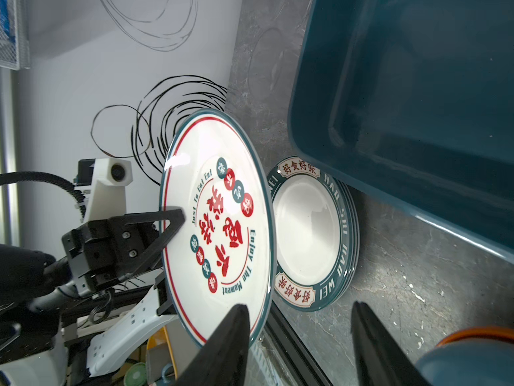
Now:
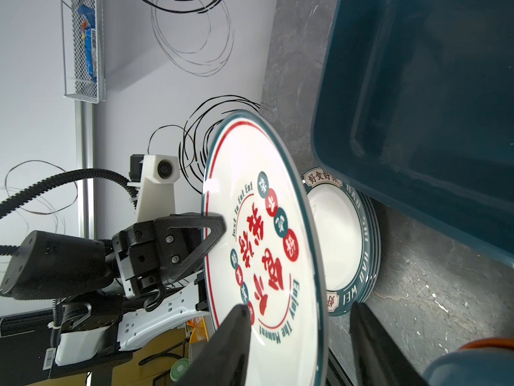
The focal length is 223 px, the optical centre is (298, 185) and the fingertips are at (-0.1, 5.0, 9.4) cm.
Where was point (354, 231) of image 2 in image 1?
[332, 224]
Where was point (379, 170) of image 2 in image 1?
[358, 160]
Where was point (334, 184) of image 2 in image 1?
[311, 175]
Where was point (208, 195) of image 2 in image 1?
[167, 191]
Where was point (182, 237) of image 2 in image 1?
[138, 232]
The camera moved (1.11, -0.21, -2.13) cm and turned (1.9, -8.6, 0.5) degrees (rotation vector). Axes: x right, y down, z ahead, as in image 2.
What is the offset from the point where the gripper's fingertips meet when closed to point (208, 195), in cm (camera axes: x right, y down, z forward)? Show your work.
Same point in image 1: (167, 191)
Lens distortion: small
Corrected for the turn = (167, 191) rotated by (-1.9, 8.6, -0.5) degrees = (209, 199)
Disparity in y = 199 - 195 = 4 px, too small to triangulate
Estimated depth ≈ 23.6 cm
Right of the camera = (x - centre x) * depth / focal length = (208 - 298) * 23.6 / 223 = -9.5 cm
Down from the camera = (y - centre y) * depth / focal length = (195 - 185) * 23.6 / 223 = 1.1 cm
From the fingertips = (right, down, depth) - fingertips = (-9.5, 1.1, 23.6) - (-0.1, 5.0, 9.4) = (-9.4, -3.9, 14.2) cm
Would the fingertips close on that exact spot? no
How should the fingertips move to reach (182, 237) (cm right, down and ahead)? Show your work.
Same point in image 1: (138, 232)
Lens distortion: small
Corrected for the turn = (138, 232) rotated by (-1.9, 8.6, -0.5) degrees = (184, 236)
Disparity in x = 184 - 182 = 2 px, too small to triangulate
Estimated depth ≈ 24.4 cm
Right of the camera ≈ -12.8 cm
Down from the camera ≈ 5.2 cm
From the fingertips = (right, down, depth) - fingertips = (-12.8, 5.2, 24.4) - (-0.1, 5.0, 9.4) = (-12.7, 0.2, 15.0) cm
Would the fingertips close on that exact spot? no
